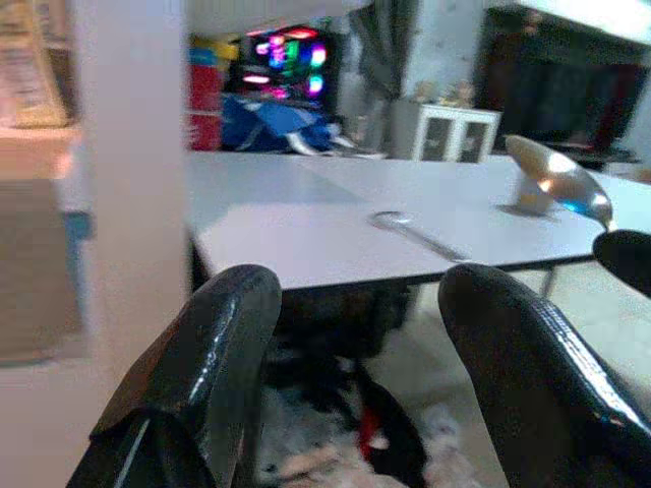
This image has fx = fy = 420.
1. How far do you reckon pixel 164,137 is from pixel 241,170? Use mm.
442 millimeters
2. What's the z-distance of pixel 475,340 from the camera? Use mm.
89 millimeters
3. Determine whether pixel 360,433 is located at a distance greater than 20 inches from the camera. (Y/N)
Y
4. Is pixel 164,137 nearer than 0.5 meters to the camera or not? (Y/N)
Y
